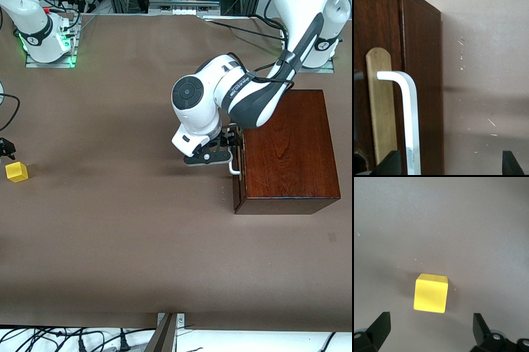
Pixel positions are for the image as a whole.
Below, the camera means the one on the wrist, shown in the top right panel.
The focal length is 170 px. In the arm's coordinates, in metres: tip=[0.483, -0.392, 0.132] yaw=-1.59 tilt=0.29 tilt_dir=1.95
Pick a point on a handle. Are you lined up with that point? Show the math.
Handle: at (410, 130)
Going straight down, the gripper lands at: (479, 111)
Gap right in the image ≈ -0.033 m
Gap up in the image ≈ 0.030 m (measured parallel to the ground, though from here the point appears below the landing spot)
Image right, in the arm's axes = (cos(yaw), sin(yaw)) = (cos(-1.59), sin(-1.59)) = (-0.019, -1.000)
Image up, in the arm's axes = (-sin(yaw), cos(yaw)) = (1.000, -0.019)
Move = gap right × image right + gap up × image up = -0.033 × (-0.019, -1.000) + 0.030 × (1.000, -0.019) = (0.031, 0.032) m
Goal = tip + move = (0.483, -0.392) + (0.031, 0.032) = (0.514, -0.360) m
Length of the move = √(0.031² + 0.032²) = 0.045 m
Lined up (within 0.02 m)? 0.045 ≥ 0.02, so no
